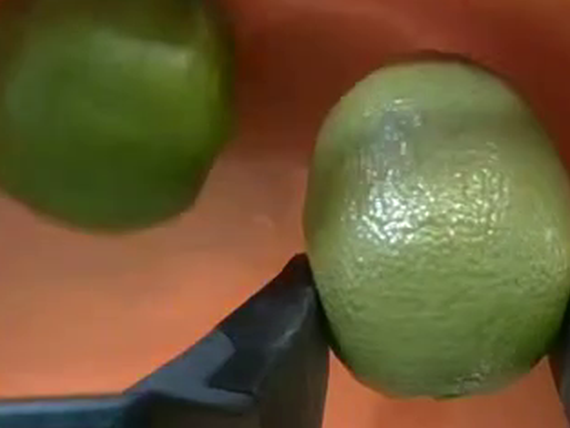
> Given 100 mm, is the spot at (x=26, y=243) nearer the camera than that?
nope
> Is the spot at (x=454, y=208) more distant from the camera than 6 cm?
yep
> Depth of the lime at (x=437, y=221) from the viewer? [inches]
3.1
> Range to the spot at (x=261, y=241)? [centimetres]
16.6
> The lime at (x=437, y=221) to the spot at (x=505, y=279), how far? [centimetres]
1.2
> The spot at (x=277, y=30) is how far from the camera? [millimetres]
140
